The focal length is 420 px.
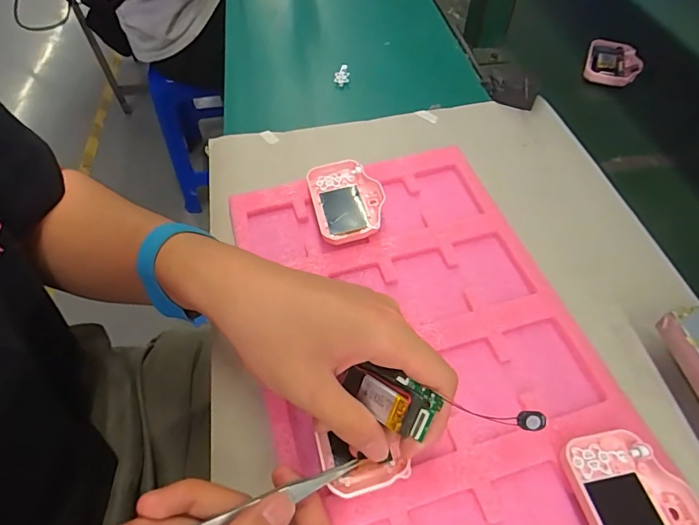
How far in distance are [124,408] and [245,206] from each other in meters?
0.226

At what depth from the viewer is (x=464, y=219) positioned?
14.56 inches

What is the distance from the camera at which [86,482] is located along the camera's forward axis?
346 mm

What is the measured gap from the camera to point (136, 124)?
1.696 meters

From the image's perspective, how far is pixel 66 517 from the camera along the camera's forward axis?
33.0 centimetres

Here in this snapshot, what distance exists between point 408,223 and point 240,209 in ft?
0.497

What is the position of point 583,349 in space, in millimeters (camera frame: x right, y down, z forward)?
(166, 62, 300)

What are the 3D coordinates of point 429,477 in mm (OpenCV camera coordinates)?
(49, 130, 257)

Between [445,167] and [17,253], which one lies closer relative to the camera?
[17,253]

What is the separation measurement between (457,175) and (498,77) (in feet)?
0.510

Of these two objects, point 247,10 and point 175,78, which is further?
point 175,78

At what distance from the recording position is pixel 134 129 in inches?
67.03

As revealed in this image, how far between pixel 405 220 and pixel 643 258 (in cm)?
19.7

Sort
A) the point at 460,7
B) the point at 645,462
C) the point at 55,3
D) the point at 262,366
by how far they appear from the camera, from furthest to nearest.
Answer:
the point at 55,3
the point at 460,7
the point at 645,462
the point at 262,366

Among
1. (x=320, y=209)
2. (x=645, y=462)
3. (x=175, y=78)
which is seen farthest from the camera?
(x=175, y=78)

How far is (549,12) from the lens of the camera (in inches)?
22.88

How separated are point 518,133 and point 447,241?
17.9 cm

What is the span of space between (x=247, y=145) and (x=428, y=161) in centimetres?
19.1

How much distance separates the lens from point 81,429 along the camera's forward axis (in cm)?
36.6

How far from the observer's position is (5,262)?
0.871ft

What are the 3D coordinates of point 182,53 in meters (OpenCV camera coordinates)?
(-0.377, -0.471, 0.955)

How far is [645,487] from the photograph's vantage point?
0.248 m
